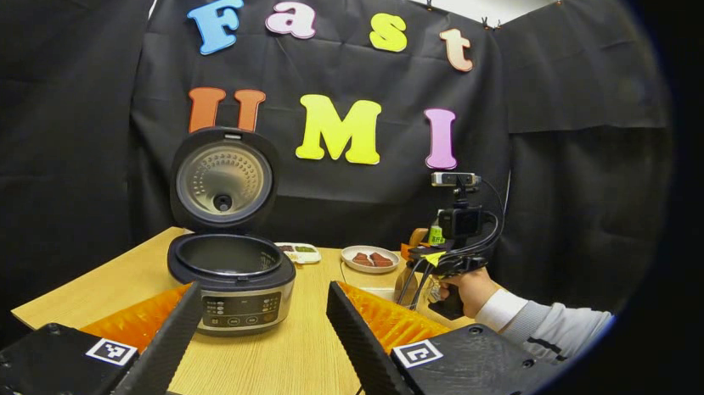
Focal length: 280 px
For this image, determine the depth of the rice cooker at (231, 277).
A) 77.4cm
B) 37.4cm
B) 37.4cm
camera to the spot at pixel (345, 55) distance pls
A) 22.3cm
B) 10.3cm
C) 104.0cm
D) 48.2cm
C) 104.0cm
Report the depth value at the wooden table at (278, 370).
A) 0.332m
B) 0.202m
A) 0.332m
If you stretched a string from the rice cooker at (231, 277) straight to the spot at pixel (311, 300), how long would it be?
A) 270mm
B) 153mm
A) 270mm
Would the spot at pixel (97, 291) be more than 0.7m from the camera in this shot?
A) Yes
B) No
B) No
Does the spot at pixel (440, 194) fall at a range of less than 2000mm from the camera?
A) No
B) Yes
B) Yes
